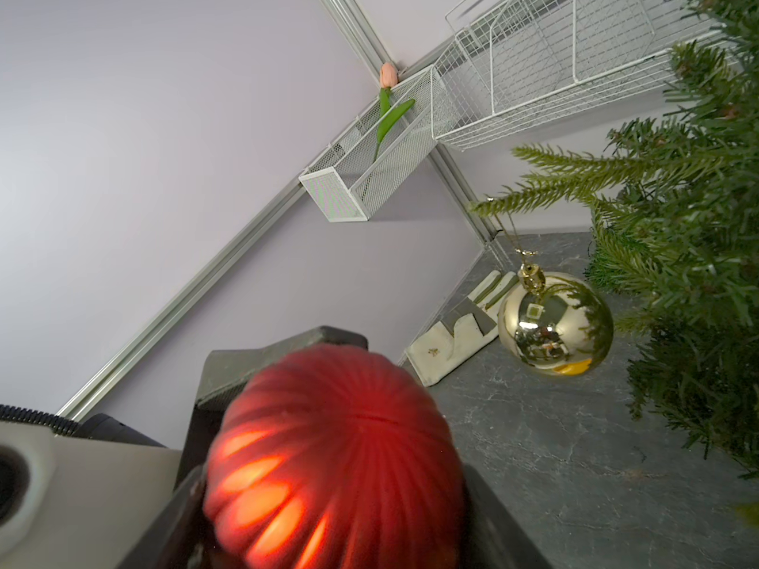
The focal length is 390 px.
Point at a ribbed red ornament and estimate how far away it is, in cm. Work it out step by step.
Position in the image: (334, 474)
Endpoints: (207, 485), (462, 485)
Size in pixels = 462 - 207 = 255 px
Actual size: about 5.2 cm
Distance = focal length * actual size / size in pixels = 390 * 5.2 / 255 = 8.0 cm
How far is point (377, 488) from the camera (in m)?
0.073
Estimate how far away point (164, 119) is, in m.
0.644
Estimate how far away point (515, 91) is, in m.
0.621
